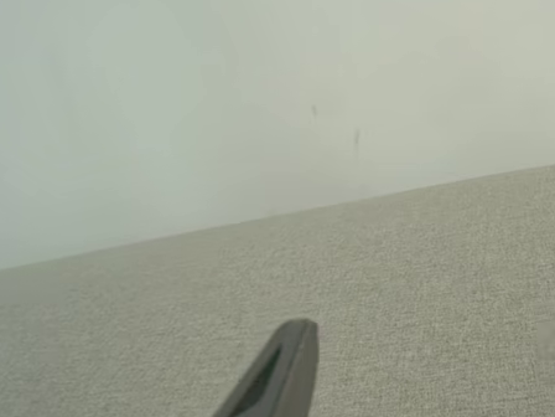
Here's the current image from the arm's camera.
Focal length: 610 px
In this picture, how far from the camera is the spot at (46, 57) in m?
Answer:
0.703
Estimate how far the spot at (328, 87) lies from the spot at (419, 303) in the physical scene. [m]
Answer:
0.362
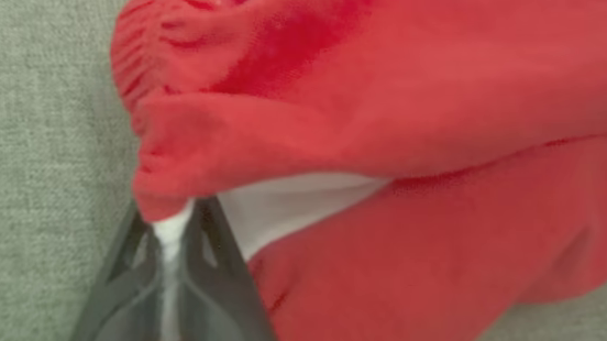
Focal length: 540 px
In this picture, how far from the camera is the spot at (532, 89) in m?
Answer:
0.114
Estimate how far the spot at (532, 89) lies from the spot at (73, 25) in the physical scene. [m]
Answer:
0.104
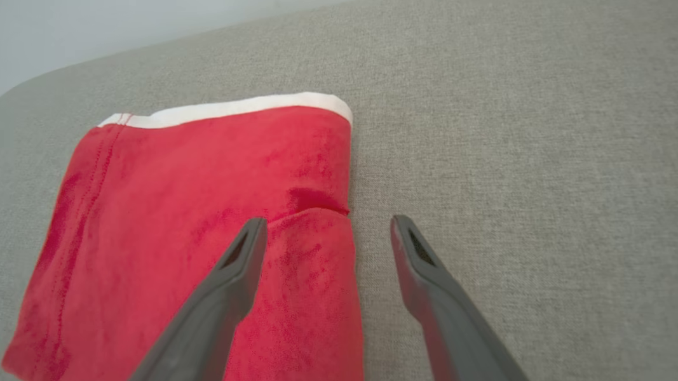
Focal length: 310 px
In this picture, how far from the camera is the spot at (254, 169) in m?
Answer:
0.162
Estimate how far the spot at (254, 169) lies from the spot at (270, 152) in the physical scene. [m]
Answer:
0.012
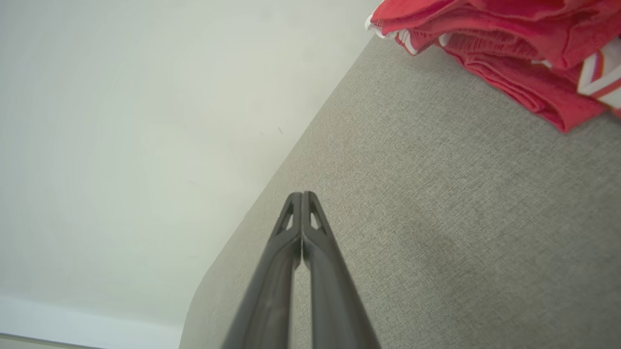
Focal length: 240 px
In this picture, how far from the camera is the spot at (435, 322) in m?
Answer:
0.143
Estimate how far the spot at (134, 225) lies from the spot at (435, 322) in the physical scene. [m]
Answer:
0.834
